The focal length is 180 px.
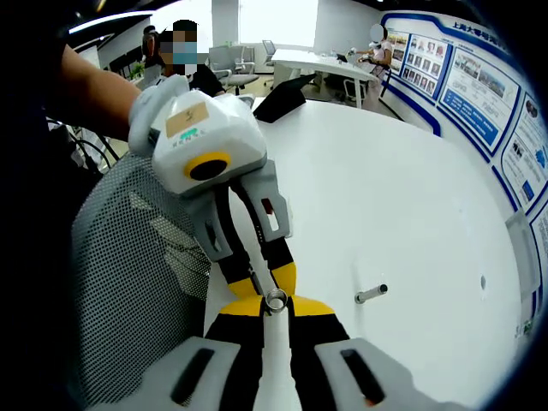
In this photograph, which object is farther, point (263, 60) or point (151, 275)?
point (263, 60)

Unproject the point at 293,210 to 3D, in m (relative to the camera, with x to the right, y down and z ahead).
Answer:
(0.025, -0.001, 0.282)

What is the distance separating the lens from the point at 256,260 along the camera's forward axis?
0.232 metres

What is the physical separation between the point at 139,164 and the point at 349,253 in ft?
0.958

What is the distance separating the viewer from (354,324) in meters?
0.183

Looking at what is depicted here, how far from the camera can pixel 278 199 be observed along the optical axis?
0.464 feet

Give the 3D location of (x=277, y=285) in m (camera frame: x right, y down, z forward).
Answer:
(0.000, 0.062, 0.141)

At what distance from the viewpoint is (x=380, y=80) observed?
1577mm

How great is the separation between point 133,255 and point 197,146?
146mm

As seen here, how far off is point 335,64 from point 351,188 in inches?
81.14

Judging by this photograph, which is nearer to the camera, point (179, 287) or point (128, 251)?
point (128, 251)

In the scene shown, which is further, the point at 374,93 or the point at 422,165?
the point at 374,93

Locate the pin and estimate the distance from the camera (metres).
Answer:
[370,294], 0.173 metres

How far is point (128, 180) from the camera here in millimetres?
140

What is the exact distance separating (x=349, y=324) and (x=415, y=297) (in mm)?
125

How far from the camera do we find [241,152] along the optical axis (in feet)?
0.334

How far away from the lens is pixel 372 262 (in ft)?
0.766

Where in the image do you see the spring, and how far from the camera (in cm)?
(276,299), 12.5 cm

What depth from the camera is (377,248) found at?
0.247 metres
